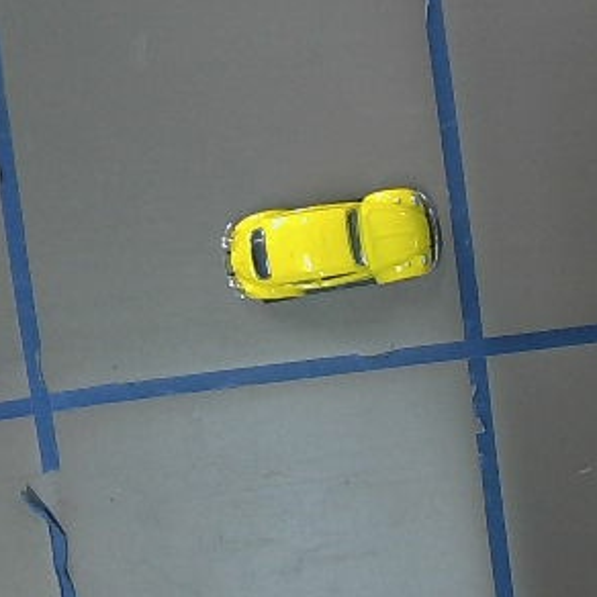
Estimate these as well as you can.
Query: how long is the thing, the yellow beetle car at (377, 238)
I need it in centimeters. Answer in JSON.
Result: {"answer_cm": 11.2}
